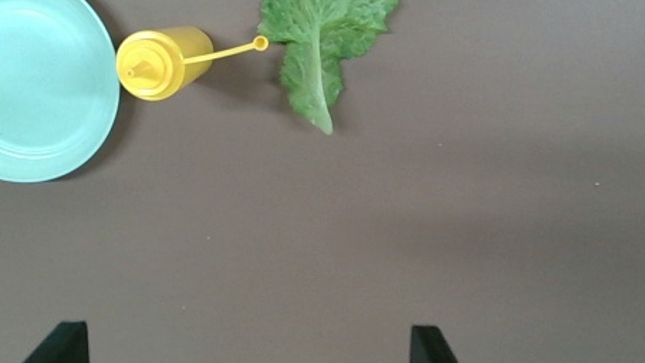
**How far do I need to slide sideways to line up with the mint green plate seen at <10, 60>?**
left: 24.7 cm

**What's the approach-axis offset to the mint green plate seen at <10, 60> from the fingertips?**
36.2 cm

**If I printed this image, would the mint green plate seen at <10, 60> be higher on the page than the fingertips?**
yes

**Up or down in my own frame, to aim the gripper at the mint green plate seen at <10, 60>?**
up

